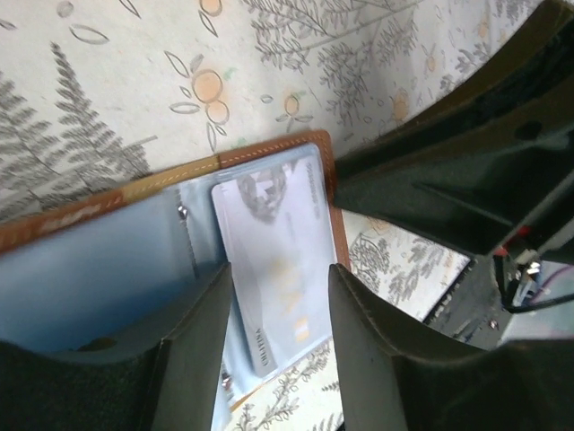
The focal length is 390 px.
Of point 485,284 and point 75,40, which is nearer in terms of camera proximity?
point 75,40

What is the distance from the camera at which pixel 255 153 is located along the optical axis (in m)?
0.154

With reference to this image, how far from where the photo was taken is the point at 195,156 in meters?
0.140

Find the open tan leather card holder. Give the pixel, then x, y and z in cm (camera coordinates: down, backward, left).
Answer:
(74, 220), at (0.1, -11.1, 6.2)

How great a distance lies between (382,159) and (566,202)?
80 mm

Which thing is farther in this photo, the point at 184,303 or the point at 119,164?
the point at 119,164

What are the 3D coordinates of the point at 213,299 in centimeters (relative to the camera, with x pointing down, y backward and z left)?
(2.4, -11.0, 2.1)

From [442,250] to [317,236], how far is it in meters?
0.156

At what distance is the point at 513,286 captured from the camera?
0.379 meters

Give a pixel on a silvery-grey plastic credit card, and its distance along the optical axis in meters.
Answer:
(272, 251), 0.159 meters

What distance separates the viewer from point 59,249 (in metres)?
0.106

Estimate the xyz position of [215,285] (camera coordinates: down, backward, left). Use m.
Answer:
(0.021, -0.115, 0.021)

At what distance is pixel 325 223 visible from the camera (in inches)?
7.04

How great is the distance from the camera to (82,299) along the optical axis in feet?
0.364

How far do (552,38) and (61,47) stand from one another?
0.178m

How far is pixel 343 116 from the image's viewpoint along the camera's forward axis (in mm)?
195

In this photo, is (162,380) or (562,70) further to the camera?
(562,70)

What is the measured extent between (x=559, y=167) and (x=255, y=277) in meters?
0.126

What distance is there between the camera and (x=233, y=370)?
0.154m
